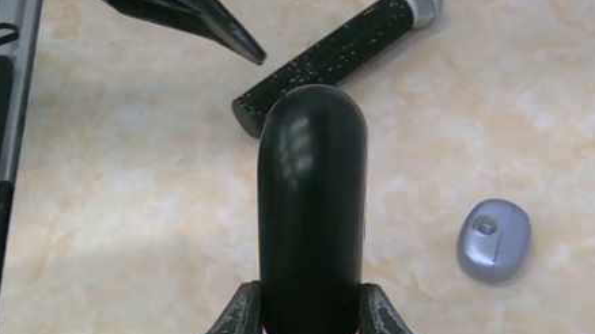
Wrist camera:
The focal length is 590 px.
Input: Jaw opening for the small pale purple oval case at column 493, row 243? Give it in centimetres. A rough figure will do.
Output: 5 centimetres
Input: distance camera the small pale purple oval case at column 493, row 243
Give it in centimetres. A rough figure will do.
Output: 41 centimetres
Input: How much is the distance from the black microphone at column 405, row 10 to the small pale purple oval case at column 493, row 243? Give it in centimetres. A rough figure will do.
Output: 24 centimetres
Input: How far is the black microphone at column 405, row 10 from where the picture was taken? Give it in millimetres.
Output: 531 millimetres
